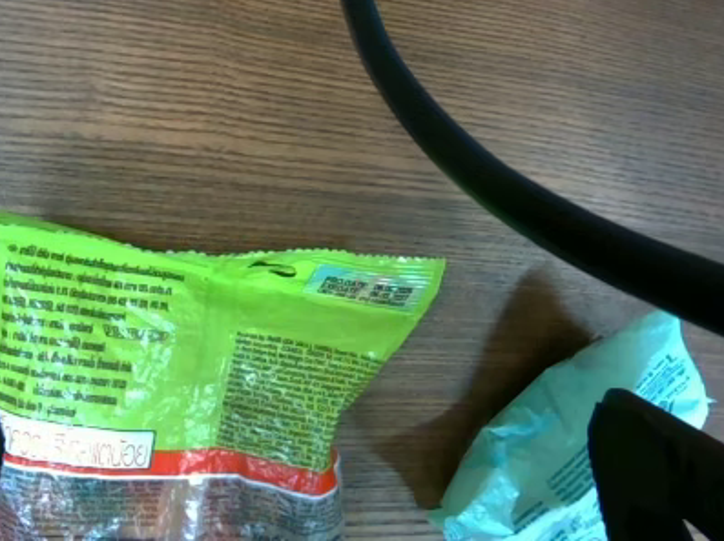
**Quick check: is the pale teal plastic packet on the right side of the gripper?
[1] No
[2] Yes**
2

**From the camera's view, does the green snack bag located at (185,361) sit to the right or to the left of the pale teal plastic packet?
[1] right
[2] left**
2

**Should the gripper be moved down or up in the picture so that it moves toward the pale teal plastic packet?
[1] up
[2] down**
2

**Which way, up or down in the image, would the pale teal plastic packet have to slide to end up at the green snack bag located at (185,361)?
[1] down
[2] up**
2

